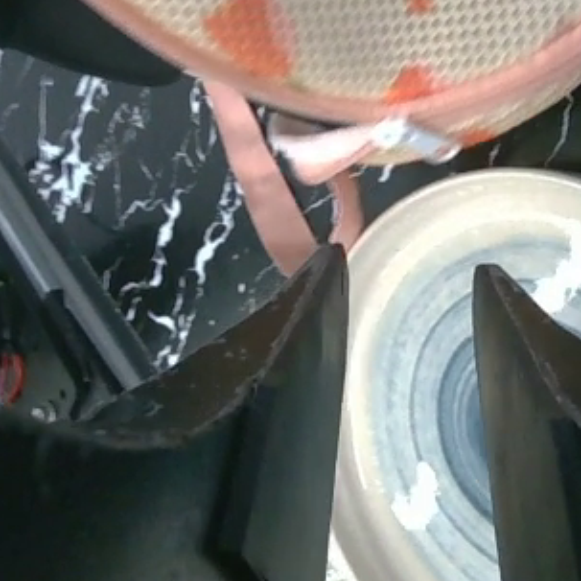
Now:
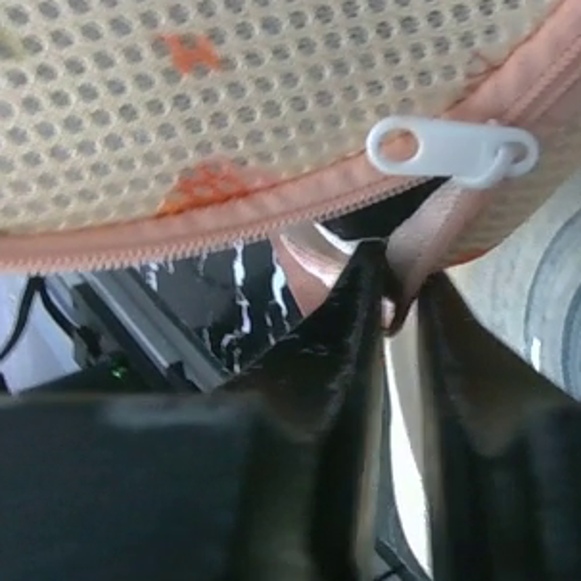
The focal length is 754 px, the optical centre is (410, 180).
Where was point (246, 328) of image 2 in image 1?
[155, 283]
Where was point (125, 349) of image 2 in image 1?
[4, 264]
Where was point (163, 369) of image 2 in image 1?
[43, 293]
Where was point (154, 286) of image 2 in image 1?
[59, 218]
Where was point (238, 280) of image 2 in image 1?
[161, 241]
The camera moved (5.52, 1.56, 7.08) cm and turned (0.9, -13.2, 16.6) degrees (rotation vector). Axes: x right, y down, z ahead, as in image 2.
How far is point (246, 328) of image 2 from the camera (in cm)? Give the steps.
Same point in image 1: (155, 283)
Lens distortion: small
With the camera's turn undone = (155, 283) rotated by (-0.9, 13.2, -16.6) degrees = (374, 332)
Shift in x = 374 - 246 = 128 px
Pixels from centre = 374 - 410 = -36 px
Depth = (focal length * move right - pixels from centre * move ahead) / shift = (754 * 5.52 - (-36) * 7.08) / 128 = (4162.08 - (-254.88)) / 128 = 4416.96 / 128 = 34.5 cm
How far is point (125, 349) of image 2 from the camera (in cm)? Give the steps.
Same point in image 1: (4, 264)
Lens distortion: small
With the camera's turn undone = (4, 264) rotated by (-0.9, 13.2, -16.6) degrees = (241, 348)
Shift in x = 241 - 125 = 116 px
Pixels from centre = 241 - 410 = -169 px
Depth = (focal length * move right - pixels from centre * move ahead) / shift = (754 * 5.52 - (-169) * 7.08) / 116 = (4162.08 - (-1196.52)) / 116 = 5358.6 / 116 = 46.2 cm
